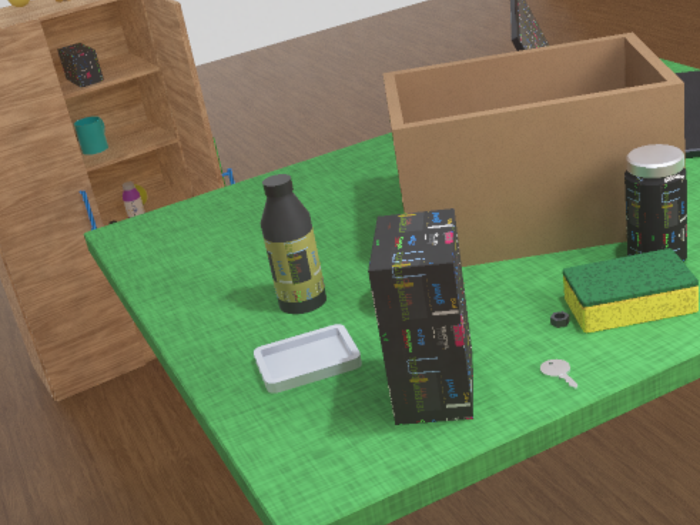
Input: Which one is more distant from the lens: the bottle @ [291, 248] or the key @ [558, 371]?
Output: The bottle.
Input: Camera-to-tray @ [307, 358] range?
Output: Approx. 40 inches.
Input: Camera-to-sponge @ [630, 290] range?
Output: Approx. 38 inches.
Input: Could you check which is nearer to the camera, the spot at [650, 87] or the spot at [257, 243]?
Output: The spot at [650, 87].
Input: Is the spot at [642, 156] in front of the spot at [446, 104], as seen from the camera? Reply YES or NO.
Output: YES.
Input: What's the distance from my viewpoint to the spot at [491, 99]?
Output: Approx. 49 inches.
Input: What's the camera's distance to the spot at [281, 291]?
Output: Approx. 43 inches.
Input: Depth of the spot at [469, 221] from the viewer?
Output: Approx. 44 inches.
